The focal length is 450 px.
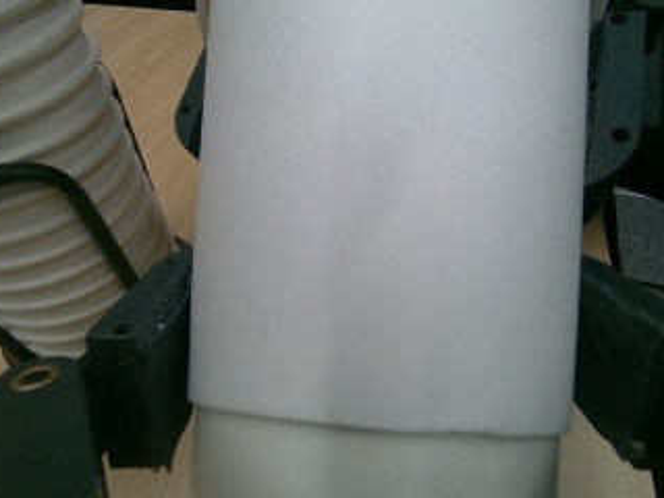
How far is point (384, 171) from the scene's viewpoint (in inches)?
2.41

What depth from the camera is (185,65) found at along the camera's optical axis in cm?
44.9

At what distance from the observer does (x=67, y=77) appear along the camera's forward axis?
14.1 cm

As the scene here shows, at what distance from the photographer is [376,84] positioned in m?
0.061

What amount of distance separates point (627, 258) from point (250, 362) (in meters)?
1.316

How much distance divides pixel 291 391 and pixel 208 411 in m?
0.017

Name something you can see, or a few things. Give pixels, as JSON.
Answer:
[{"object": "black cable", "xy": [73, 187]}]

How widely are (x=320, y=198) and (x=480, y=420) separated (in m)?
0.037

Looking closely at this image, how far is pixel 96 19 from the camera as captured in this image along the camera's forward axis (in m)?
0.533

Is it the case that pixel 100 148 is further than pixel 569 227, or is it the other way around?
pixel 100 148

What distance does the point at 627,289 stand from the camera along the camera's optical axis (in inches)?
3.02

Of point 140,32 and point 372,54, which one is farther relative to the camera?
point 140,32

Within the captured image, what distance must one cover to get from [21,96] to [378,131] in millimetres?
124

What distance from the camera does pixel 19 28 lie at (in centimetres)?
12.4

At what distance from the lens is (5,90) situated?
12.7 cm

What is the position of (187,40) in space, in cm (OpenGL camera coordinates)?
(-15.8, 22.8, -48.8)

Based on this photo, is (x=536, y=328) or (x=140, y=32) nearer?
(x=536, y=328)

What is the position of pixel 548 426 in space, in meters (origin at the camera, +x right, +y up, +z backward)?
(0.031, -0.025, -0.065)
